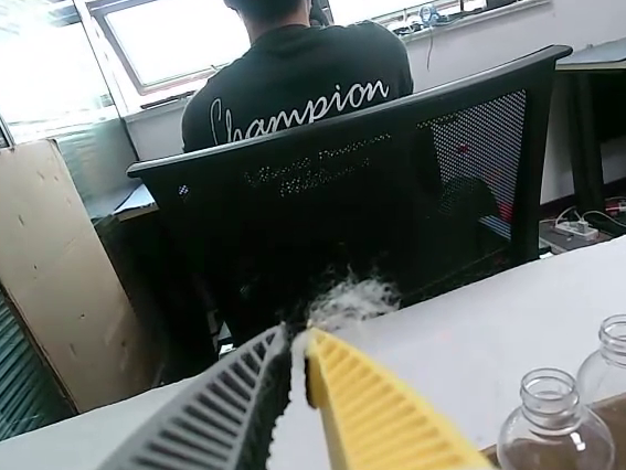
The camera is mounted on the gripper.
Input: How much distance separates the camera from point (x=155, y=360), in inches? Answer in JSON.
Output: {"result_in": 57.7}
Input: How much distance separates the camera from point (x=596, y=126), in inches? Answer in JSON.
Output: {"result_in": 82.0}
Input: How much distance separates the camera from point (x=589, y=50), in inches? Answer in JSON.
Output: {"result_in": 81.8}
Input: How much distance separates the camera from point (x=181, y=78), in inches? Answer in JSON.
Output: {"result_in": 85.2}
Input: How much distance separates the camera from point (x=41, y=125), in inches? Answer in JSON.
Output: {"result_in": 51.5}
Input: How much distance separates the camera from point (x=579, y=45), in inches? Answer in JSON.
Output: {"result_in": 84.3}
